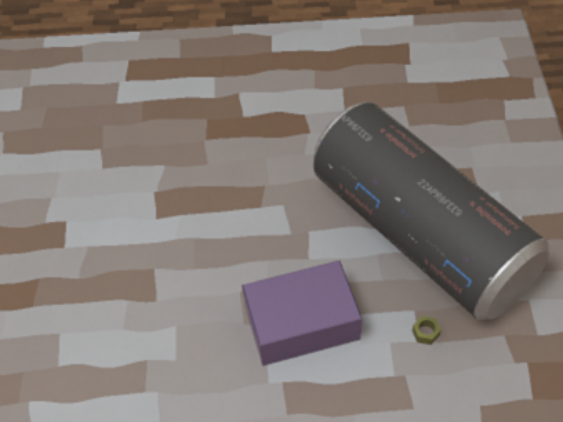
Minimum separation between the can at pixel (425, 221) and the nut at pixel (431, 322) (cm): 1.4 cm
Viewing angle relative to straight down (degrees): 38°
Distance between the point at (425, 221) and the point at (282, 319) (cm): 8.8 cm
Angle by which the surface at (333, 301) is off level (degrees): 0°
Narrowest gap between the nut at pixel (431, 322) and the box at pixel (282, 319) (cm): 2.8 cm
